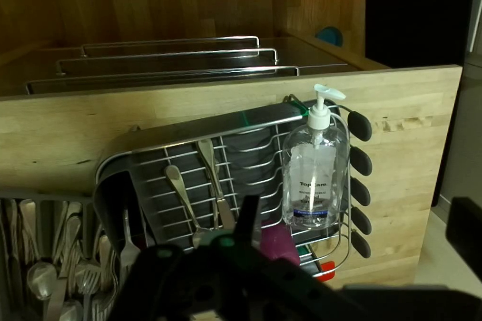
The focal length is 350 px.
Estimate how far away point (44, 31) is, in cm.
117.8
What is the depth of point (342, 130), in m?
0.517
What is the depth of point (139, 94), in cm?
52.3
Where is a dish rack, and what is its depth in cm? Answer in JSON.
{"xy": [253, 176], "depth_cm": 55.9}
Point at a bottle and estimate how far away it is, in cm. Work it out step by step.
Pixel: (316, 144)
Opposite edges: (282, 156), (348, 156)
Size in the image = 348 - 282 = 66 px
Actual size ≈ 9.7 cm
Distance = focal length · actual size / size in the image = 350 · 9.7 / 66 = 51.4 cm
